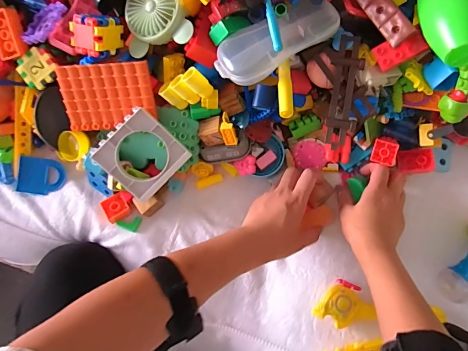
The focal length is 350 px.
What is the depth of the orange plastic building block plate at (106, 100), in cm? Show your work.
Endpoints: (61, 95), (154, 95)
Real span ≈ 12.9 cm
Span in pixels = 154 − 61 = 93 px
Distance from the camera = focal length × real span / span in pixels = 350 × 12.9 / 93 = 48.5 cm
